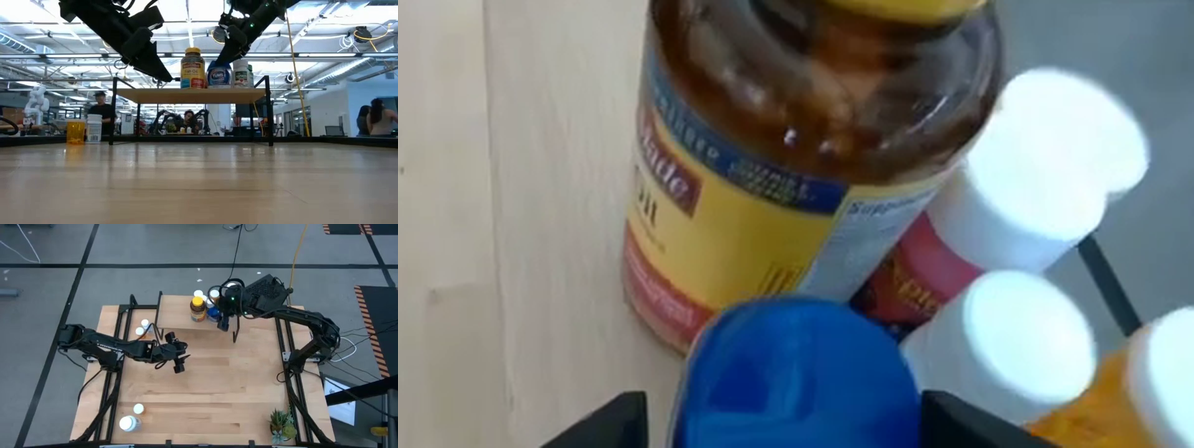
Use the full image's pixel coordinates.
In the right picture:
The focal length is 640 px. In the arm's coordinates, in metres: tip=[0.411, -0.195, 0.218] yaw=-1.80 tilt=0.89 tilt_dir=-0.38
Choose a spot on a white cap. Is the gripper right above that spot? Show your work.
White cap: pixel (1189, 416)
Spot straight below the gripper: (781, 412)
Error right in the image: about 0.101 m
Error up in the image: about 0.011 m
Image right, in the arm's axes = (cos(yaw), sin(yaw)) = (cos(-1.80), sin(-1.80)) = (-0.227, -0.974)
Image up, in the arm's axes = (-sin(yaw), cos(yaw)) = (0.974, -0.227)
Move = error right * image right + error up * image up = 0.101 * (-0.227, -0.974) + 0.011 * (0.974, -0.227) = (-0.012, -0.101) m
Target = tip + move = (0.411, -0.195) + (-0.012, -0.101) = (0.399, -0.296) m
Length of the move = sqrt((-0.012)^2 + (-0.101)^2) = 0.102 m
Lined up (within 0.02 m)? 0.102 >= 0.02, so no
